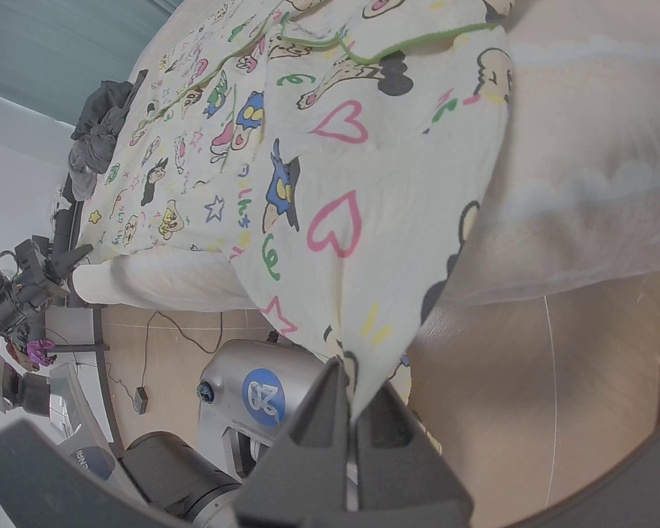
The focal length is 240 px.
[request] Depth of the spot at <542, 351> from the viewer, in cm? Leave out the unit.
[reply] 36.2
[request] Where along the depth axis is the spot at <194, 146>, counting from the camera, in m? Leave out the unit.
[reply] 0.197
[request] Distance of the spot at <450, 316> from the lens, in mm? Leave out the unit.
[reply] 460
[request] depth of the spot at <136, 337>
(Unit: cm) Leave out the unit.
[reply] 122.8
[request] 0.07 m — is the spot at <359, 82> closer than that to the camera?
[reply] no
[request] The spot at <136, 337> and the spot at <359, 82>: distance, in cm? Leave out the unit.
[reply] 176.0
